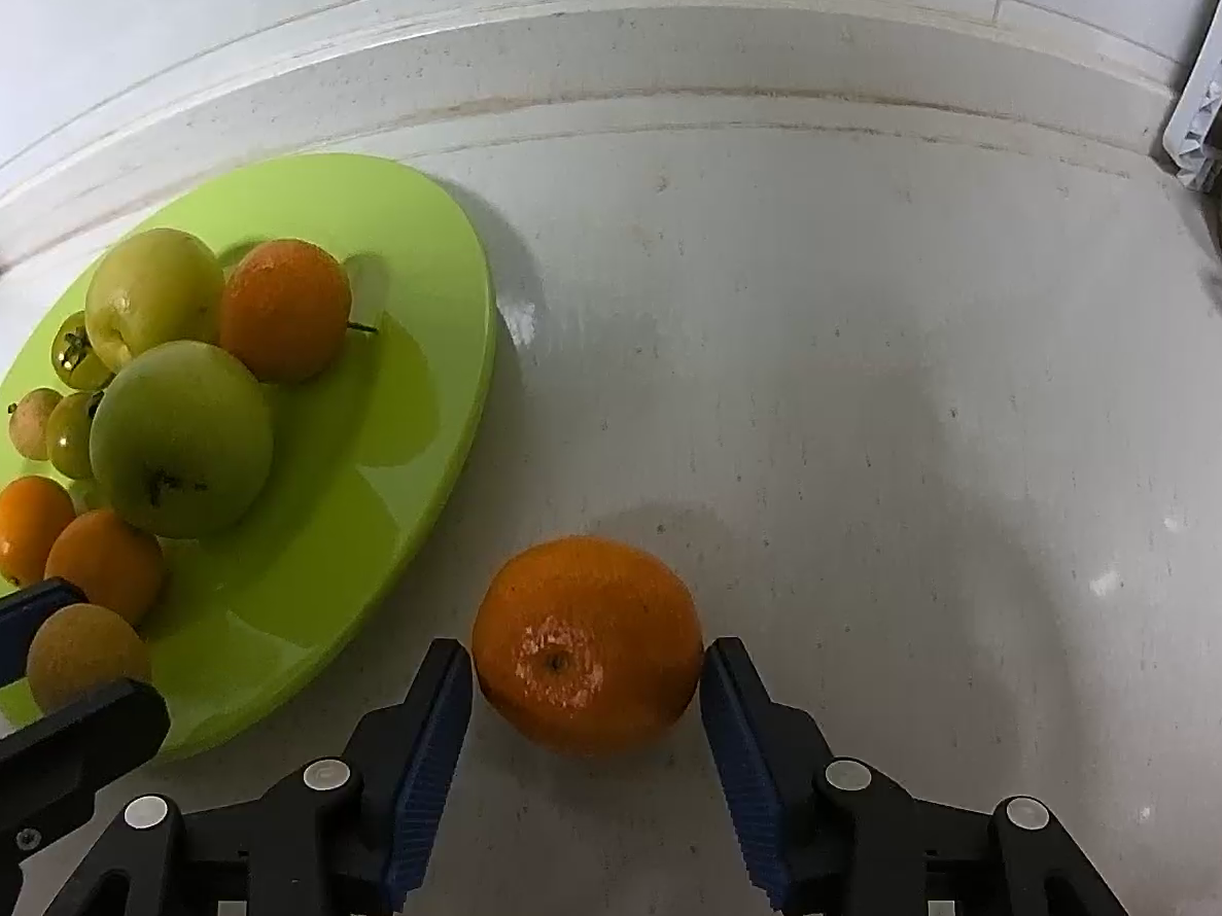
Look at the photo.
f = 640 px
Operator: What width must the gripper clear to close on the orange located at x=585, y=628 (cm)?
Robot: ~4.1 centimeters
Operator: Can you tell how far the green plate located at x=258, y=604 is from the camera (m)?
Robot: ~0.134 meters
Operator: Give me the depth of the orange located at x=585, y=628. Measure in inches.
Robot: ~4.0 inches
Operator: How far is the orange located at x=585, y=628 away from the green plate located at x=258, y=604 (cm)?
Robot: ~8.3 centimeters
